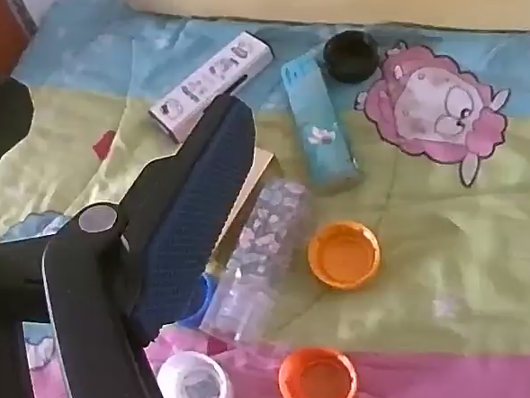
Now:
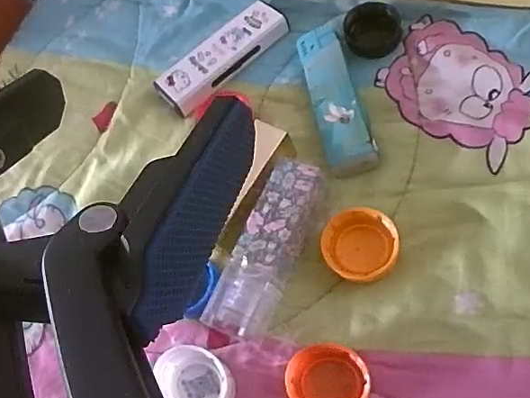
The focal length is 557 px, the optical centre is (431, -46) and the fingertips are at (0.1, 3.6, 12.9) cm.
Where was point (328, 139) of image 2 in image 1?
[313, 159]
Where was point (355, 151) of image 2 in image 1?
[338, 169]
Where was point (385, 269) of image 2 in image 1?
[369, 277]
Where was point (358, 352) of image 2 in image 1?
[346, 354]
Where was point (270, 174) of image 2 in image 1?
[260, 192]
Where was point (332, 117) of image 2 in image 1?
[315, 139]
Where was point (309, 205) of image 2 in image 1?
[296, 220]
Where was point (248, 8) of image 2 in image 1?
[235, 39]
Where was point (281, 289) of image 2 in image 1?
[273, 298]
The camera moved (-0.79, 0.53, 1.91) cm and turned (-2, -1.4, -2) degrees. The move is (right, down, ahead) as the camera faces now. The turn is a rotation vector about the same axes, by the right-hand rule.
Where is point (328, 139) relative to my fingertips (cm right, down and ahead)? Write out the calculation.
Match in image 1: (313, 159)
Lens distortion: too large to triangulate
Estimated depth ≈ 23.3 cm
Right of the camera ≈ -4.5 cm
Down from the camera ≈ 8.1 cm
Offset = (right, down, depth) − fingertips = (-4.5, 8.1, 23.3) − (0.1, 3.6, 12.9) = (-4.6, 4.5, 10.4) cm
Between the fingers? no
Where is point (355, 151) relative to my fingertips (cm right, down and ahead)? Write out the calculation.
Match in image 1: (338, 169)
Lens distortion: too large to triangulate
Estimated depth ≈ 22.5 cm
Right of the camera ≈ -3.2 cm
Down from the camera ≈ 8.4 cm
Offset = (right, down, depth) − fingertips = (-3.2, 8.4, 22.5) − (0.1, 3.6, 12.9) = (-3.3, 4.8, 9.6) cm
Between the fingers? no
